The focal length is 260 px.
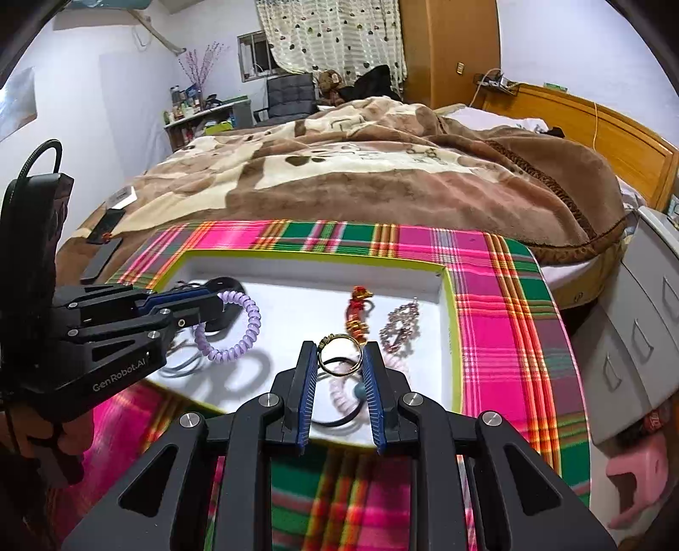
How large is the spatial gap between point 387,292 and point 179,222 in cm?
54.4

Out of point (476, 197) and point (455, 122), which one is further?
point (455, 122)

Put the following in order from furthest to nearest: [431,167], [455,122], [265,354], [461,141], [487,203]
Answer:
[455,122]
[461,141]
[431,167]
[487,203]
[265,354]

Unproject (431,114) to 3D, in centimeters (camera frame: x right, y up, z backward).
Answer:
(43.8, 79.5, -97.7)

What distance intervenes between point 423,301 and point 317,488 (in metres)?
0.175

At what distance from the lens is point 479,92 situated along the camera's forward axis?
1243 mm

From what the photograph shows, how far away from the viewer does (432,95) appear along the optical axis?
1.356 m

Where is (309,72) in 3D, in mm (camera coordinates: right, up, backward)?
(-259, 1929, -1783)

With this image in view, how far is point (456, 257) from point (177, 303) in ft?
0.887

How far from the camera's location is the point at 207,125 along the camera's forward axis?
1.797 m

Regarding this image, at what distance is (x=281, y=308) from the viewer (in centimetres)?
23.4

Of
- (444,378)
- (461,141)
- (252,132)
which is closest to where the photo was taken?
(444,378)

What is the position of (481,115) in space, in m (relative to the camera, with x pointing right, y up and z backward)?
(0.813, 0.956, -1.075)

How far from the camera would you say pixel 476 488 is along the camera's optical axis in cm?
4.8

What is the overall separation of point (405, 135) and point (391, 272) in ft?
2.779

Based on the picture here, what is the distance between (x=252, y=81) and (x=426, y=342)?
276.7 centimetres

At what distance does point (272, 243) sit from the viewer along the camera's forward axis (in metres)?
0.311

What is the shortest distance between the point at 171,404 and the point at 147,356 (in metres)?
0.098

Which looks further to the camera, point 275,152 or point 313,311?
point 275,152

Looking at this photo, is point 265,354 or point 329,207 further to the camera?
point 329,207

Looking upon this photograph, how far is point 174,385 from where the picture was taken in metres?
0.179

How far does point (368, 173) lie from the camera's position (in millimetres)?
588

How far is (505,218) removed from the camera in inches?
16.64
